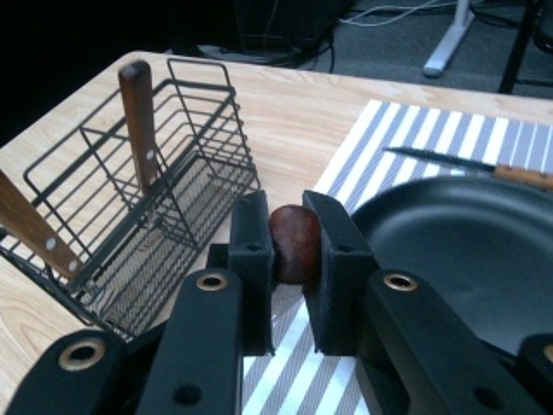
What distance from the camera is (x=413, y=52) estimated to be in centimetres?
162.8

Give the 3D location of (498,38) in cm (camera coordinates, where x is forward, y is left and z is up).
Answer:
(158.2, -89.2, 68.1)

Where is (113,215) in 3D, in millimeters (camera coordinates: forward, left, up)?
(417, 187, -9)

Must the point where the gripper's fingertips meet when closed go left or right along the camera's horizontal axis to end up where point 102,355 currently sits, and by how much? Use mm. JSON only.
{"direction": "left", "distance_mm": 25}

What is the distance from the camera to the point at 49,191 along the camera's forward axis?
26.6cm

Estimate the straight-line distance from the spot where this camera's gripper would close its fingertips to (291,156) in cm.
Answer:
33.1

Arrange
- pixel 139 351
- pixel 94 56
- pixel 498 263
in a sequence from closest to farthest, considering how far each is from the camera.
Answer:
pixel 139 351, pixel 498 263, pixel 94 56

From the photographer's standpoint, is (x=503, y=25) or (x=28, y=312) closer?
(x=28, y=312)

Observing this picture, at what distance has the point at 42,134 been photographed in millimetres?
564

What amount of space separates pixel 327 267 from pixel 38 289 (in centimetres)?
38.8

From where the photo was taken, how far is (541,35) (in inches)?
32.99

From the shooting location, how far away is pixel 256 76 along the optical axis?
0.566 meters

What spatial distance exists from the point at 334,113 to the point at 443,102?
12.5 cm

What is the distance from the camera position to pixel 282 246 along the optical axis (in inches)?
3.53

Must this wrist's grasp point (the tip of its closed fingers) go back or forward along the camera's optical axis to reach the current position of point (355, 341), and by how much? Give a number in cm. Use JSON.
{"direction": "back", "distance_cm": 2.9}

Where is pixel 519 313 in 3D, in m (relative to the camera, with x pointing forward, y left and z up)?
(0.279, -0.171, -0.075)

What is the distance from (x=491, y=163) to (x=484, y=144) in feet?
0.091

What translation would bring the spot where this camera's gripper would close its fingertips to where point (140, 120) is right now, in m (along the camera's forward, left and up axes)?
(0.086, 0.073, 0.054)

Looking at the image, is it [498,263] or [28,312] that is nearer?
[498,263]

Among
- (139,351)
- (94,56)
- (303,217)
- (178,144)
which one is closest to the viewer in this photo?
(139,351)

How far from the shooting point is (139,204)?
24.3 cm

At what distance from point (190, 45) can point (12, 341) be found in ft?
4.827

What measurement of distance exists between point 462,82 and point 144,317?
4.873ft

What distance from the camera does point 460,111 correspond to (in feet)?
1.449

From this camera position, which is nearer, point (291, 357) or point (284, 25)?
point (291, 357)

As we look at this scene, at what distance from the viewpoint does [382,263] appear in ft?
1.047
